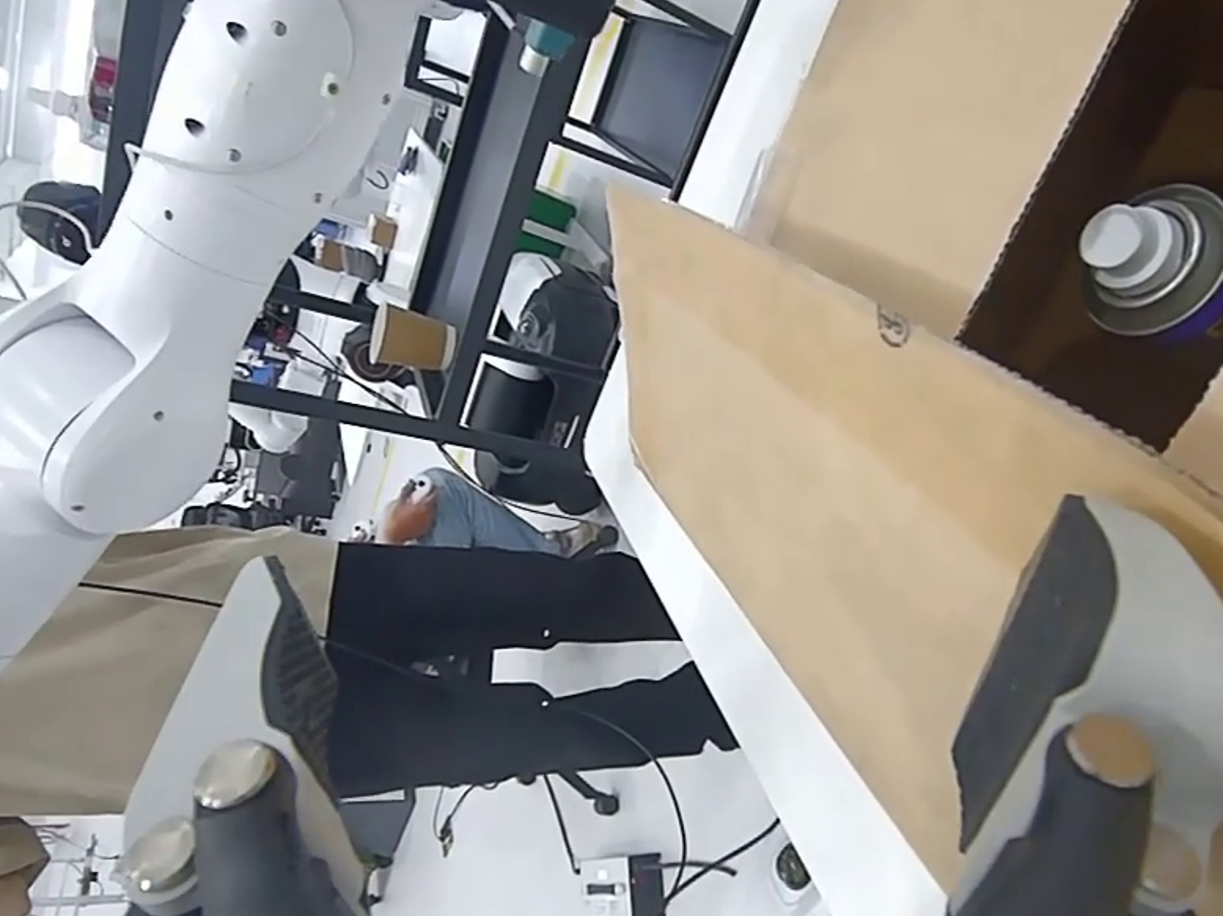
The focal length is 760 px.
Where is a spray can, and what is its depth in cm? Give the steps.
Position in the image: (1170, 263)
Edge pixels: (1126, 335), (1219, 198)
Apparent size = sqrt((1219 - 1126)^2 + (335 - 198)^2) = 166 px
Physical size ≈ 4.0 cm
Depth = focal length * physical size / apparent size = 760 * 4.0 / 166 = 18.3 cm
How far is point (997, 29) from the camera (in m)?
0.19
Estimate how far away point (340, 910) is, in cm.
7.0
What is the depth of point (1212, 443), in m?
0.14
